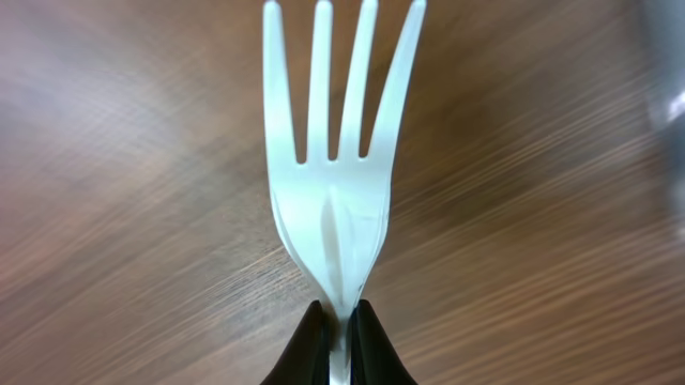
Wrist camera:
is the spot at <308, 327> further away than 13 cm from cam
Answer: No.
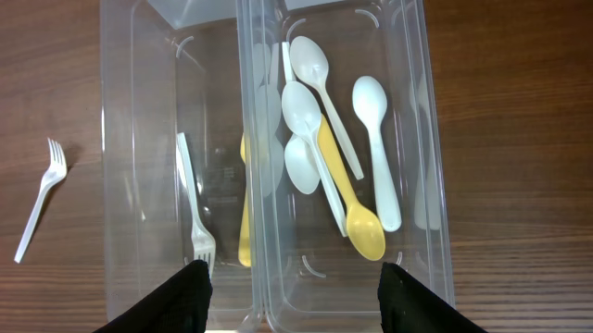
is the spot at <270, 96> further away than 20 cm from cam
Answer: Yes.
